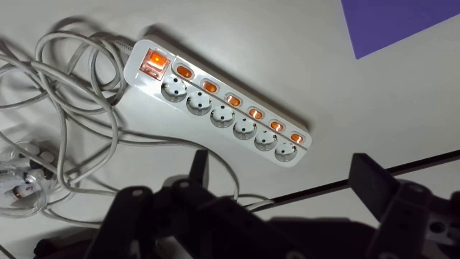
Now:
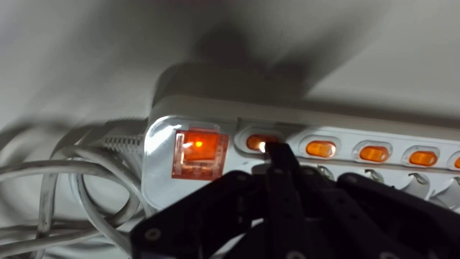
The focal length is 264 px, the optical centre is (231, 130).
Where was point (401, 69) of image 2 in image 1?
[264, 70]
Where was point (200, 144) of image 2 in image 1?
[157, 59]
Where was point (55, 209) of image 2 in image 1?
[75, 66]
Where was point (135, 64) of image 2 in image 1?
[143, 14]
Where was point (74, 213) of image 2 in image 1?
[84, 75]
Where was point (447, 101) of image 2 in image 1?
[284, 97]
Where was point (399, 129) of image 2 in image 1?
[251, 96]
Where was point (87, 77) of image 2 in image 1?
[119, 10]
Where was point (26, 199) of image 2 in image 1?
[63, 55]
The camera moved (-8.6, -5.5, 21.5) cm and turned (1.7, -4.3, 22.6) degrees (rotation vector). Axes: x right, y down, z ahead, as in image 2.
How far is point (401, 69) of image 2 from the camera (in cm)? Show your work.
In image 1: (264, 70)
Lens distortion: small
Without the rotation = (264, 70) rotated by (-1.7, 4.3, -22.6) degrees = (259, 66)
Parallax in x = 259 - 401 = -142 px
Pixels from centre = 259 - 231 = 28 px
Depth = (focal length · move right - pixels from centre · move ahead) / parallax = (264 · (-8.6) - 28 · 21.5) / (-142) = (-2270.4 - 602) / (-142) = -2872.4 / (-142) = 20.2 cm
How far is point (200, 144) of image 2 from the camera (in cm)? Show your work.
In image 1: (157, 59)
Lens distortion: small
Without the rotation = (157, 59) rotated by (-1.7, 4.3, -22.6) degrees = (158, 98)
Parallax in y = 98 - 144 = -46 px
Pixels from centre = 98 - 130 = -32 px
Depth = (focal length · move down - pixels from centre · move ahead) / parallax = (264 · (-5.5) - (-32) · 21.5) / (-46) = (-1452 - (-688)) / (-46) = -764 / (-46) = 16.6 cm
